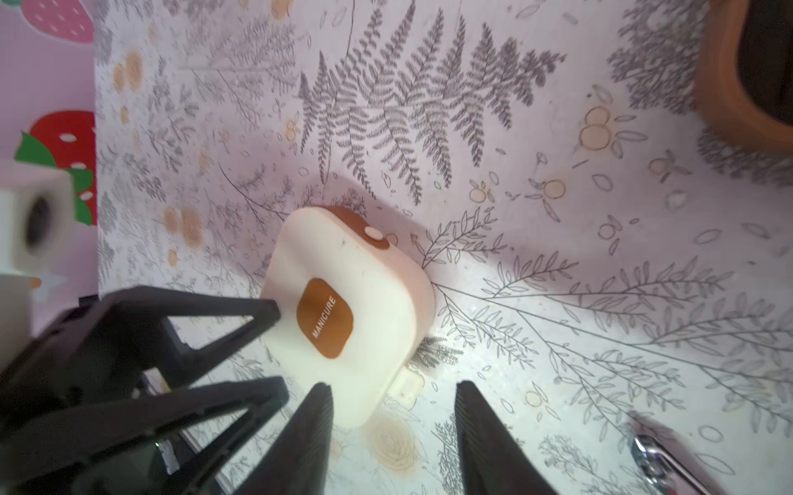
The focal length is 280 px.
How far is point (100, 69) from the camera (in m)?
0.357
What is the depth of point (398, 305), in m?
0.138
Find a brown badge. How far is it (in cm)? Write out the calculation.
Position in the image: (323, 310)
Edges: (302, 294), (346, 341)
Apparent span = sqrt((346 - 302)^2 + (341 - 294)^2) = 64 px
True span: about 3.8 cm
Distance from the camera = focal length * true span / apparent span = 280 * 3.8 / 64 = 16.6 cm
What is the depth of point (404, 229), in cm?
16.6
